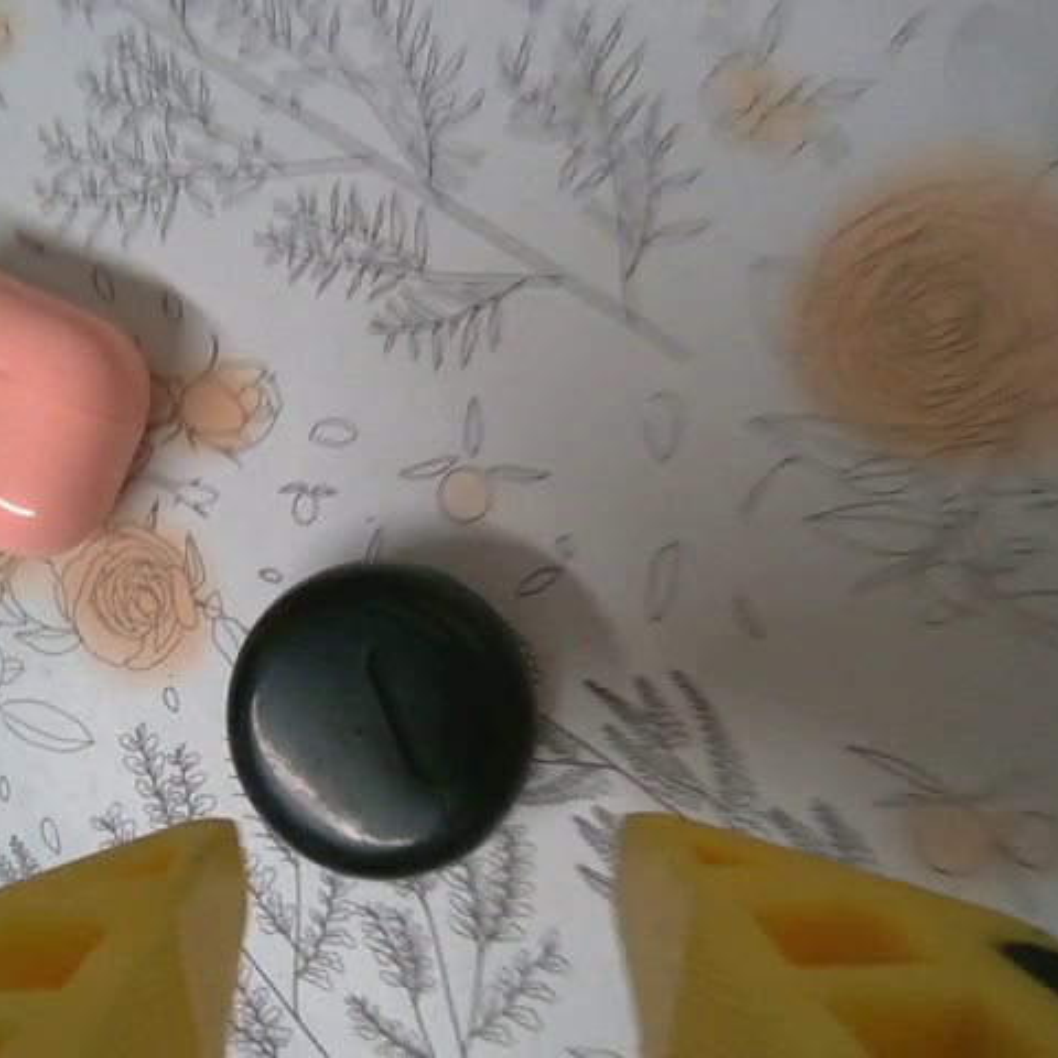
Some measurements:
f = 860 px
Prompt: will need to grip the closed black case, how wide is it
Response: 0.048 metres

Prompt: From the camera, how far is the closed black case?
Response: 0.127 metres

